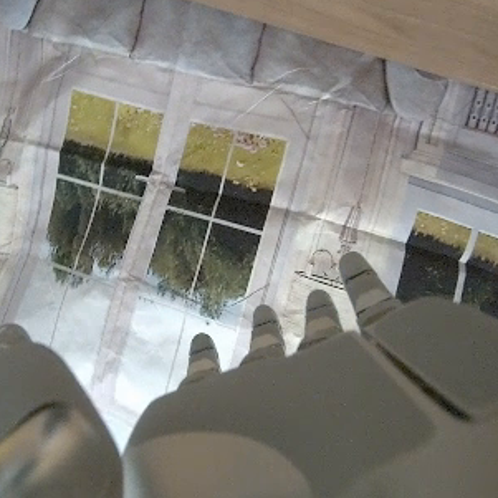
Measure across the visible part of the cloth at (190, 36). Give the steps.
Physical size ≈ 17.9 cm
Edges: (141, 24), (255, 53)
Apparent size = √((255 − 141)² + (53 − 24)²) = 118 px
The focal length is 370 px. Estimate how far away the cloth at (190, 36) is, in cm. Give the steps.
Distance = focal length × physical size ÷ apparent size = 370 × 17.9 ÷ 118 = 56.1 cm
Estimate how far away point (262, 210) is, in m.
0.52
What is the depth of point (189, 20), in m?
0.55
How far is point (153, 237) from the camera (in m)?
0.56
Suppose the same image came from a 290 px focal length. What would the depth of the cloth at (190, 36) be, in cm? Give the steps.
Distance = focal length × physical size ÷ apparent size = 290 × 17.9 ÷ 118 = 44.0 cm
